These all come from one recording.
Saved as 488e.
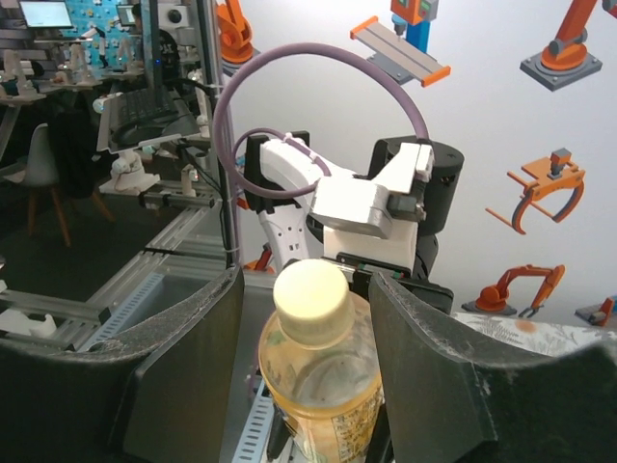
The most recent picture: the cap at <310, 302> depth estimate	13.9 cm.
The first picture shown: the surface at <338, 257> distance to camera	24.6 cm.
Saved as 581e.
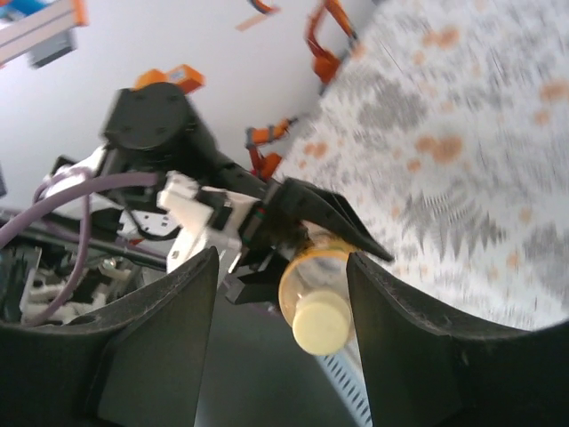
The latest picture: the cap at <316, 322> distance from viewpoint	17.9 cm.
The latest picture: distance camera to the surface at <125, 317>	7.6 cm.
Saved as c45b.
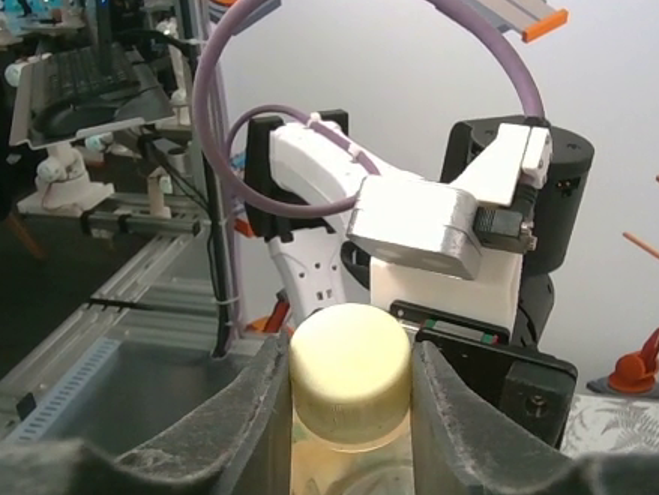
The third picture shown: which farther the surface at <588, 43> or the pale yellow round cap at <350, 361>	The surface at <588, 43>.
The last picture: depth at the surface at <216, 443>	8.2 cm.
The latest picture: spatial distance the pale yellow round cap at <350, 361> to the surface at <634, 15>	68.0 cm.
